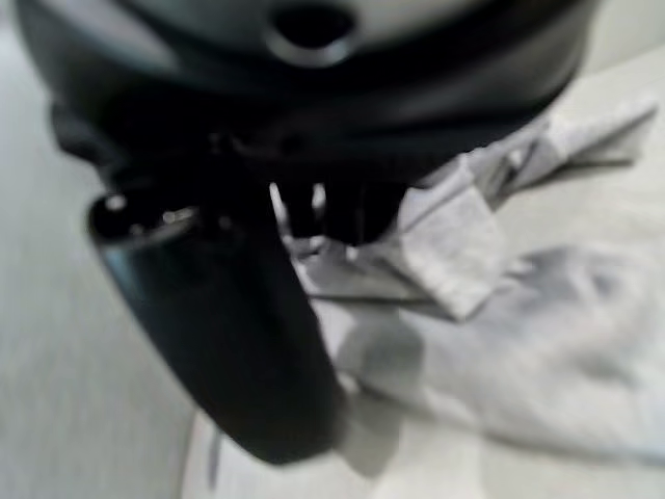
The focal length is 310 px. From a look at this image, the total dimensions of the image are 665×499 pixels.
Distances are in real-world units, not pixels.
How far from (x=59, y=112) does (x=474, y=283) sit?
159mm

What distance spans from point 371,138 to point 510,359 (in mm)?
102

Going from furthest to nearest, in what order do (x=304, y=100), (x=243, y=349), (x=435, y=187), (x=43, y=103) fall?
(x=43, y=103) > (x=435, y=187) > (x=243, y=349) > (x=304, y=100)

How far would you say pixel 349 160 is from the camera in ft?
0.198

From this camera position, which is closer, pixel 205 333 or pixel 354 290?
pixel 205 333

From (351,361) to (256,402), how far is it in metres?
0.094

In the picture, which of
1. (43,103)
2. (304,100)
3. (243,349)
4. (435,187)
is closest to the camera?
(304,100)

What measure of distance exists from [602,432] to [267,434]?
0.305 feet

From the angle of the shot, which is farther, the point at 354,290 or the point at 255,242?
the point at 354,290

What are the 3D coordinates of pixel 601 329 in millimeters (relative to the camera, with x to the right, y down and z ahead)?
(91, 23, 106)

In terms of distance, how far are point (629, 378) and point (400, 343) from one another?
81 mm

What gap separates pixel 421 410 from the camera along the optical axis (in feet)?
0.410

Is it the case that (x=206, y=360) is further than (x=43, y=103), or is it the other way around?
(x=43, y=103)

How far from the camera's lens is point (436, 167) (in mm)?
70

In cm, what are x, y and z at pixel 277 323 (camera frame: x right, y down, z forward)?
(-1.2, 1.4, 6.9)

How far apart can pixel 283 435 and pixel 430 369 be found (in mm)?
74

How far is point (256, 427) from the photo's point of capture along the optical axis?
78mm

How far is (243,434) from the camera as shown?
0.256ft

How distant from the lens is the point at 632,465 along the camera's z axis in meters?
0.080

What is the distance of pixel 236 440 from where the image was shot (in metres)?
0.079

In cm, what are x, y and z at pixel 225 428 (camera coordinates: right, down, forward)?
(-2.6, 4.1, 7.6)

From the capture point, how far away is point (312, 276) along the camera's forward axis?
164 mm

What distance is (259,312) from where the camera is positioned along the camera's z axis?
0.066m
